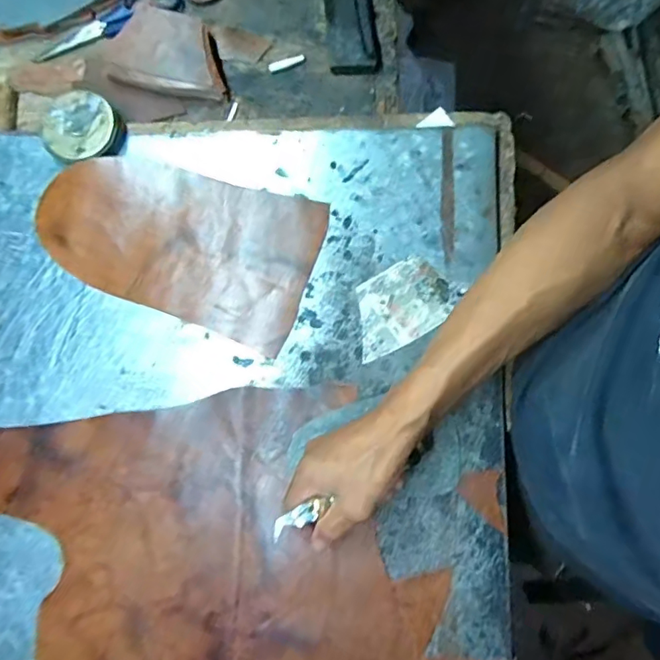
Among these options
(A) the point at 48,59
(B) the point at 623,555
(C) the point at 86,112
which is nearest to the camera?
(B) the point at 623,555

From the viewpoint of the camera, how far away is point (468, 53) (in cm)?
154.8

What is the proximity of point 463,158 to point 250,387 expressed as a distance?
0.309m

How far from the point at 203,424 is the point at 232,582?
14.1cm

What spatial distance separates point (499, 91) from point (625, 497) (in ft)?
5.363

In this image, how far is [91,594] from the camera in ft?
1.521

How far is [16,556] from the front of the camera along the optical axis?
0.480 meters

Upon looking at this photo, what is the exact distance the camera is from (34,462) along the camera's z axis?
0.489 metres

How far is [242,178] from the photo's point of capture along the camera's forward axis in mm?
513

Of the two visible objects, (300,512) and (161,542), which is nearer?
(300,512)

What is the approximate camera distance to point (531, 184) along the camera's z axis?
1.439 metres

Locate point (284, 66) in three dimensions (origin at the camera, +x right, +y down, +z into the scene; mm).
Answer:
(-51, -299, 558)

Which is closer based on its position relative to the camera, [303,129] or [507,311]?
[507,311]

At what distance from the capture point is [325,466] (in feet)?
1.317

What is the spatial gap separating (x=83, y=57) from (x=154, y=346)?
360 millimetres

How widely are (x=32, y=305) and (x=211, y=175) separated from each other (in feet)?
0.723

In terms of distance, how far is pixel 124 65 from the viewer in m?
0.538

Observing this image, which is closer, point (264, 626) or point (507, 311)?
point (507, 311)

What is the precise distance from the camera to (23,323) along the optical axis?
511mm

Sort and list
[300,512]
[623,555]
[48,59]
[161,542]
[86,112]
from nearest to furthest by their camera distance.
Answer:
[623,555], [300,512], [161,542], [86,112], [48,59]

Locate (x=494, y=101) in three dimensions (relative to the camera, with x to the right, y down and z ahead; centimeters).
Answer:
(55.1, -76.6, 162.0)

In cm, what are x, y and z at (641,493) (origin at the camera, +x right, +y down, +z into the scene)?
(18.2, 9.5, 28.8)

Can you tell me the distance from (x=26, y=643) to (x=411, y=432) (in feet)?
1.282
